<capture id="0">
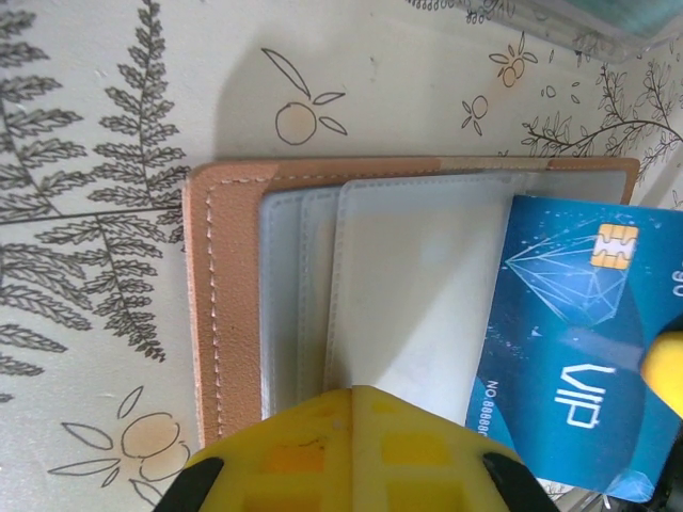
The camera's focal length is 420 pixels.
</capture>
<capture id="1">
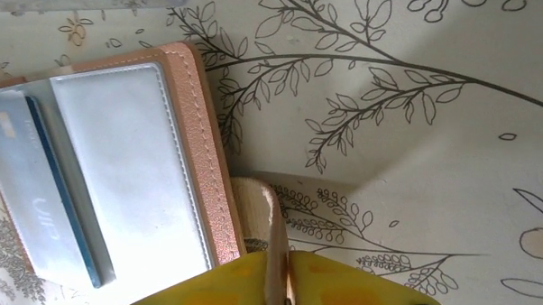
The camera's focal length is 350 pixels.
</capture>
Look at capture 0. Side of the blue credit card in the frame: right.
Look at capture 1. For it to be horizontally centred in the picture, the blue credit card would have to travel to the right.
